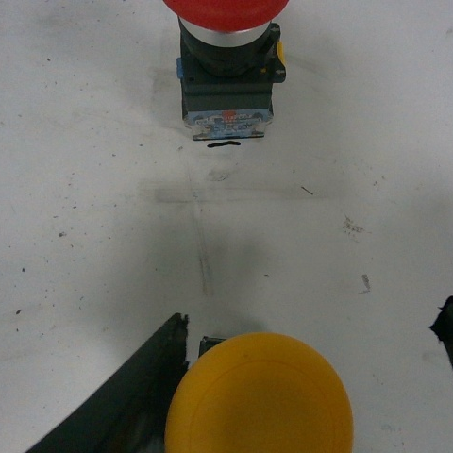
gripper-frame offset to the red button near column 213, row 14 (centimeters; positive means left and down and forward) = 2.2, -7.0, 3.8
